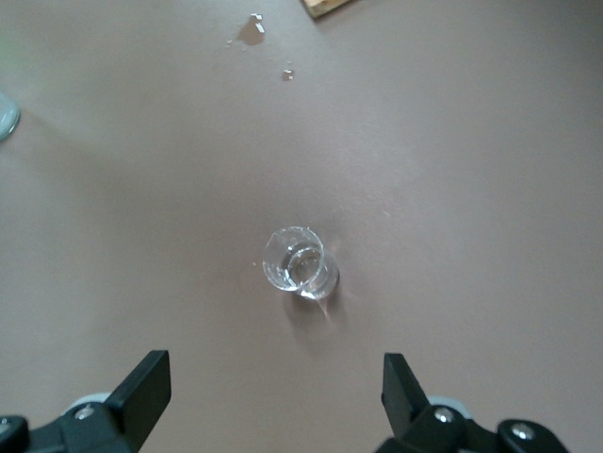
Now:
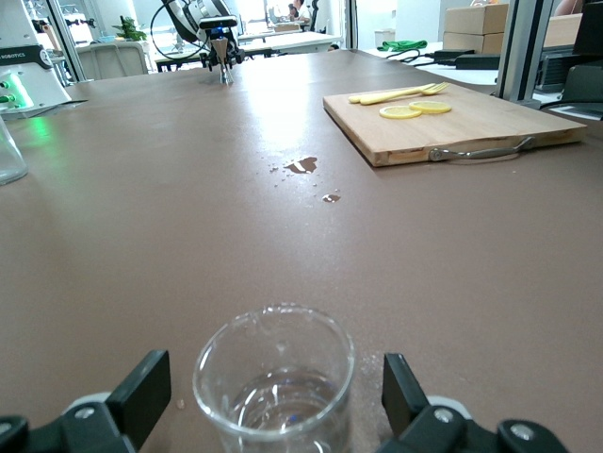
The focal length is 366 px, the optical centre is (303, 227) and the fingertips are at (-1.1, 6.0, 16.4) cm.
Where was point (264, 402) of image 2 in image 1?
[295, 260]
